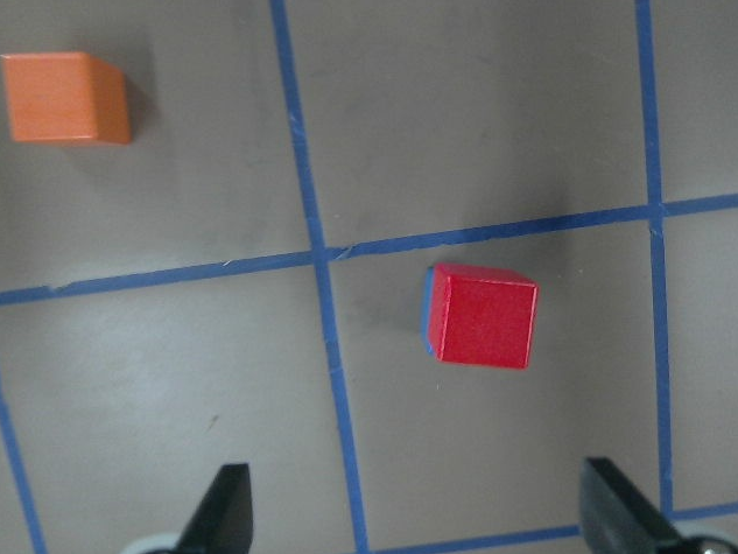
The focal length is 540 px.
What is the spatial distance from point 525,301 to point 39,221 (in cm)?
32.6

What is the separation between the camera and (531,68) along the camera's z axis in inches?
14.07

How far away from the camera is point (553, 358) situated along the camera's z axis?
39.2cm

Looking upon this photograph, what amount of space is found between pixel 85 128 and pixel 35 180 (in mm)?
84

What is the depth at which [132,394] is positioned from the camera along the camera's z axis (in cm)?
39.4

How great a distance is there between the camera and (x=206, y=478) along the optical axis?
15.98 inches

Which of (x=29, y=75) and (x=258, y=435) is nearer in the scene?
(x=29, y=75)

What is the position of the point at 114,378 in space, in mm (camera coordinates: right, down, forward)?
(-183, 73, 391)

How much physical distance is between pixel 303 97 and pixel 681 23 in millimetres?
257

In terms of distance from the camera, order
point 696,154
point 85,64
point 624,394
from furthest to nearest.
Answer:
point 624,394
point 696,154
point 85,64

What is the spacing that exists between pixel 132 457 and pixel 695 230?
440 mm

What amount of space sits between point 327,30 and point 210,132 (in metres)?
0.102

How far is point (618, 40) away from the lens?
0.355m

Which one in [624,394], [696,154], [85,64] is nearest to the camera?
[85,64]

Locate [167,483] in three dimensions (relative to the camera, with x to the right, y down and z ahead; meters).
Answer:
(-0.151, 0.155, 0.406)

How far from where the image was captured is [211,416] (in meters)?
0.397

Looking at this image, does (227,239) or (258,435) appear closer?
(227,239)

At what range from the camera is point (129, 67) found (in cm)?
35.4

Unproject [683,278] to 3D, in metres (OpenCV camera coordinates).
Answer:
(0.226, 0.001, 0.383)

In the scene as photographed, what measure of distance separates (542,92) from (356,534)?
0.351m

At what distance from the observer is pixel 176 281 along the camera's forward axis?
0.380 m

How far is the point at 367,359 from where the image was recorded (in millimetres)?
391

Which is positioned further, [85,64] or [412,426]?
[412,426]
